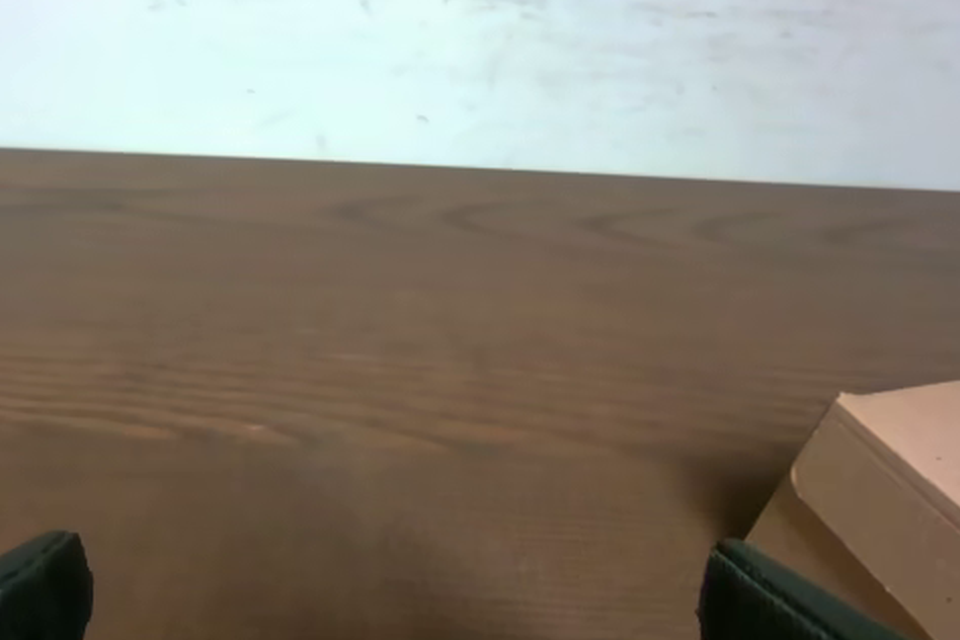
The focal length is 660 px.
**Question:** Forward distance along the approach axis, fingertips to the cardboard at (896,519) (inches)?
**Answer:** 3.2 in more.

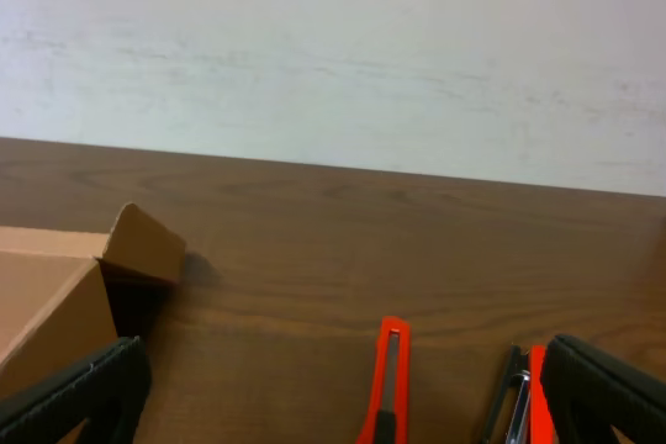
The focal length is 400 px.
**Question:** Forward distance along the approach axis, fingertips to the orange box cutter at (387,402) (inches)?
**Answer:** 5.0 in more.

